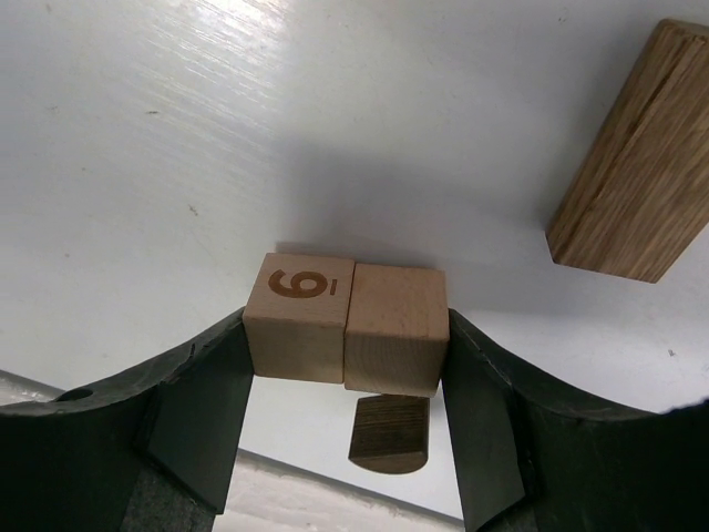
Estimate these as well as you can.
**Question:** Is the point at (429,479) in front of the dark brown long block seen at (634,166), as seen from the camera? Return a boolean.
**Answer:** False

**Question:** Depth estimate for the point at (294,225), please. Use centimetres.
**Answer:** Roughly 14 centimetres.

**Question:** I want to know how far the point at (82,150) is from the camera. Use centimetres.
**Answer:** Roughly 13 centimetres.

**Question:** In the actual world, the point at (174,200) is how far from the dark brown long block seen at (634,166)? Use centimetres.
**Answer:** Roughly 13 centimetres.

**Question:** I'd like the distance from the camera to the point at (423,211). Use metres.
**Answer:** Roughly 0.13 metres.

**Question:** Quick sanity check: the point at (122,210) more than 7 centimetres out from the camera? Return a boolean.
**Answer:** True

